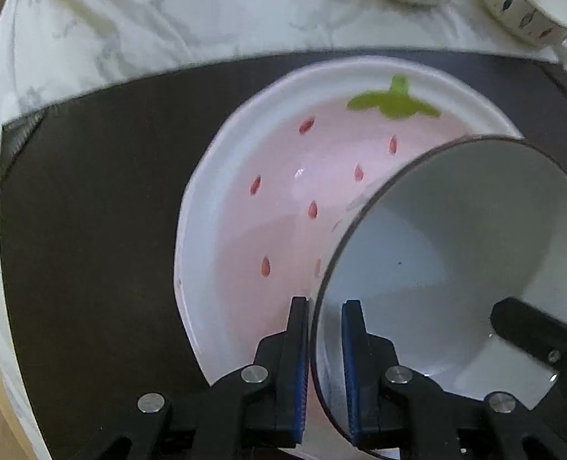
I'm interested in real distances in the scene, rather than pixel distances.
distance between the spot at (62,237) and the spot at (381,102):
7.7 inches
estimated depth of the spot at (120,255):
6.8 inches
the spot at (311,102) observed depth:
6.0 inches
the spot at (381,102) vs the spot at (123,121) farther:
The spot at (123,121)
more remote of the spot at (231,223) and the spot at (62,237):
The spot at (62,237)
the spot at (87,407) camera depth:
6.3 inches
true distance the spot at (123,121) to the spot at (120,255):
3.1 inches
